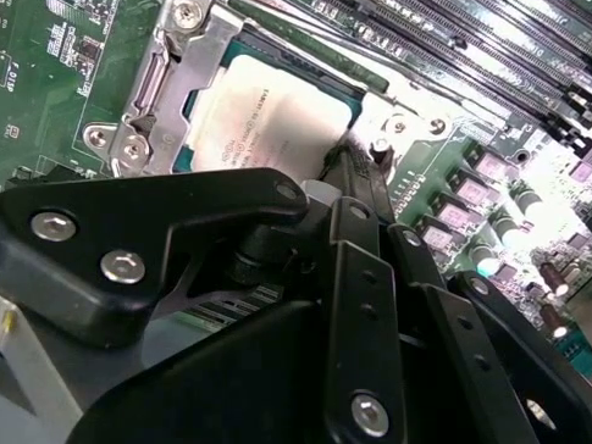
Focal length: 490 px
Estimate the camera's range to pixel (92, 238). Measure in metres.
0.077 m
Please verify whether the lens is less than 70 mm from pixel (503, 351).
no
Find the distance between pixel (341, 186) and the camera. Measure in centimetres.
14.4 cm
